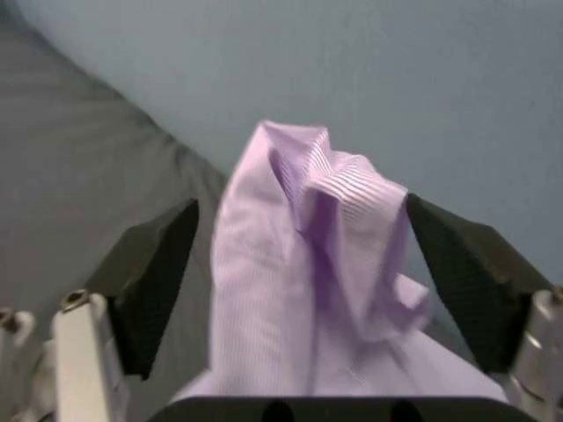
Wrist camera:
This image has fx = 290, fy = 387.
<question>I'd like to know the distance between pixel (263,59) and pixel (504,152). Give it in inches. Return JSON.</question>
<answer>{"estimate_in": 14.0}</answer>
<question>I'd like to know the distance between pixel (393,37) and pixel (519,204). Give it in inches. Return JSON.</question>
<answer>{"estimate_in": 8.7}</answer>
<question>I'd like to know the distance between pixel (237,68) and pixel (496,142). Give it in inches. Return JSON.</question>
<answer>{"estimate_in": 15.7}</answer>
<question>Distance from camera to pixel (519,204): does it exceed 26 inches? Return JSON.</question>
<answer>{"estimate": false}</answer>
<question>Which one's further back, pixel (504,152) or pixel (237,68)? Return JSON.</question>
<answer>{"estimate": "pixel (237,68)"}</answer>
